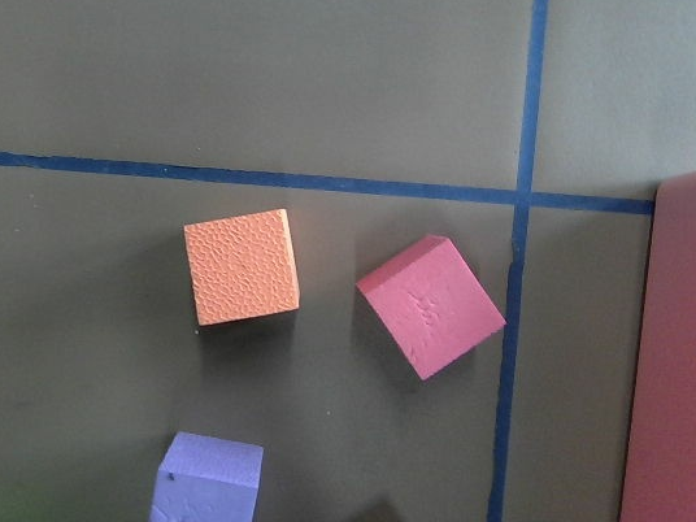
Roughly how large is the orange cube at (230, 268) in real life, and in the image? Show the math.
Real size ~ 6.1 cm
Edge pixels: (190, 275), (293, 258)
Size in the image = sqrt((293 - 190)**2 + (275 - 258)**2) = 104 px
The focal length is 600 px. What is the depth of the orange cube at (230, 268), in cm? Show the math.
Distance = focal length * real size / size in the image = 600 * 6.1 / 104 = 35.2 cm
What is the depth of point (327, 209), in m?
0.411
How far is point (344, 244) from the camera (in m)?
0.410
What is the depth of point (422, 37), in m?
0.408
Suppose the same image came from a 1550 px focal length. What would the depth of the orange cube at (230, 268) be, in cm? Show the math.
Distance = focal length * real size / size in the image = 1550 * 6.1 / 104 = 90.9 cm
